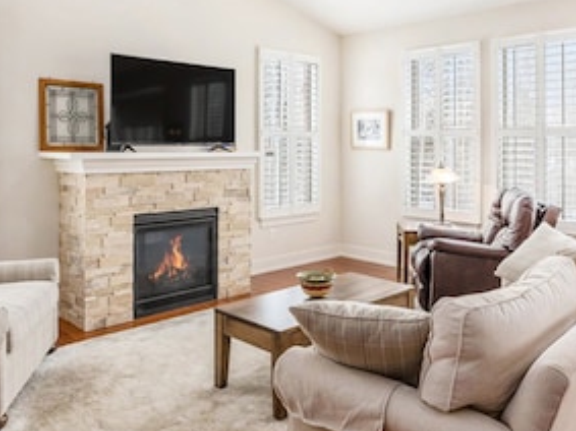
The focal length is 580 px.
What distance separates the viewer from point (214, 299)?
527cm

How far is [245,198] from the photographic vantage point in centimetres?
545

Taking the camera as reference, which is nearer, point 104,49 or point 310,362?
point 310,362

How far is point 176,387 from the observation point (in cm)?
346

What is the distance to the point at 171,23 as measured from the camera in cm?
526

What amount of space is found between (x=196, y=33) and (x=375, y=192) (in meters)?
2.66

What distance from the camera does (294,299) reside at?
3.60m

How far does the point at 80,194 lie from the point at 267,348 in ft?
7.02

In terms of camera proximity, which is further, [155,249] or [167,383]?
[155,249]

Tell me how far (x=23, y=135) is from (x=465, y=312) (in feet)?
12.8

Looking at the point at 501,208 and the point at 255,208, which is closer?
the point at 501,208

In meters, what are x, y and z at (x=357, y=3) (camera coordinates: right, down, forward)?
(0.72, -2.21, 5.77)

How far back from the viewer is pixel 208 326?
4.56 metres

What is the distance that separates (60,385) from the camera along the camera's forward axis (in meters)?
3.51

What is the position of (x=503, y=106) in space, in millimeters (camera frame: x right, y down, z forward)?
(2057, -1045, 5355)

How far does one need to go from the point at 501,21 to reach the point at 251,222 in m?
3.09

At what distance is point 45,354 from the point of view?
3822mm

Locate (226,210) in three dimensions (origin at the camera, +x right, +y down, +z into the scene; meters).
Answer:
(-0.54, -0.07, 5.31)

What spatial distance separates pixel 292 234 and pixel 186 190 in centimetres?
181

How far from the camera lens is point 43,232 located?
186 inches

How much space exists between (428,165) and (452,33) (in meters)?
1.39

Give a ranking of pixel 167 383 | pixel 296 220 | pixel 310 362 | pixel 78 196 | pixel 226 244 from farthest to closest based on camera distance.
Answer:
pixel 296 220 > pixel 226 244 > pixel 78 196 > pixel 167 383 > pixel 310 362

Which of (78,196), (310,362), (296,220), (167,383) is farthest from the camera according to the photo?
(296,220)
